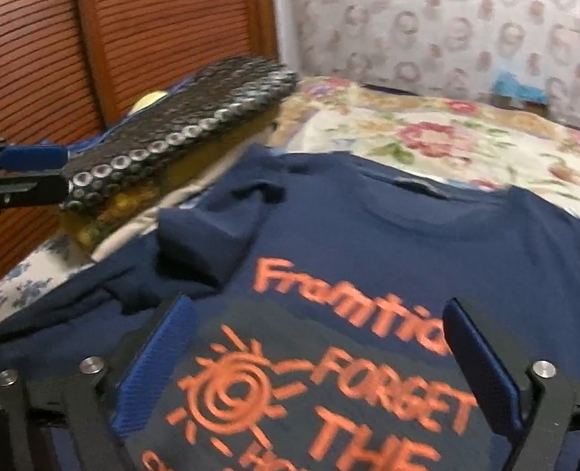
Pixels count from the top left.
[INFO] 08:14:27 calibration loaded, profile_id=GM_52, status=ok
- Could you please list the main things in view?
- Dark shirt, floral fabric, dark studded object, gripper parts
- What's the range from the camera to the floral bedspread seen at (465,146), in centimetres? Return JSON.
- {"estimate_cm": 94.4}
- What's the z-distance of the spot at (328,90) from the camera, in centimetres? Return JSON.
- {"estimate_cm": 132.2}
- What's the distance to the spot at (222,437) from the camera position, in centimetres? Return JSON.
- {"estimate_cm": 16.5}
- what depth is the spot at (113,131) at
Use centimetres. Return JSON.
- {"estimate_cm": 38.9}
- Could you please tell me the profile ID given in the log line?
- GM_52
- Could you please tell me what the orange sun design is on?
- It is on the dark shirt.
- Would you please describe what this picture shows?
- A dark navy shirt with orange lettering and a sun design lies in front of a gripper, with floral fabric and a dark studded object behind it.
